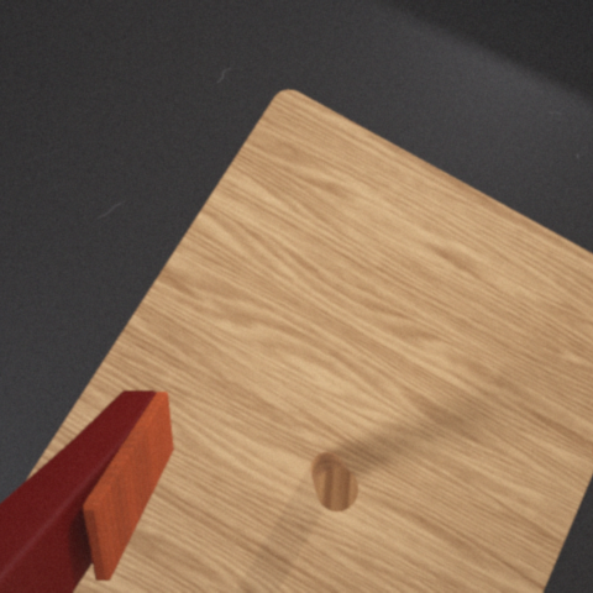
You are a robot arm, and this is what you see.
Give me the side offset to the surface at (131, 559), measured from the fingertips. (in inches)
4.7 inches left

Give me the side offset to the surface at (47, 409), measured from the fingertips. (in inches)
6.8 inches left

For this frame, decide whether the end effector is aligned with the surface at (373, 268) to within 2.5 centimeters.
No

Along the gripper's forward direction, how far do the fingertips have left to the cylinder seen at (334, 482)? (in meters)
About 0.112 meters

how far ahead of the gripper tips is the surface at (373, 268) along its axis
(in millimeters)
About 229 millimeters

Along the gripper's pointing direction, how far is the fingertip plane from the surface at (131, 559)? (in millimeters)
About 138 millimeters

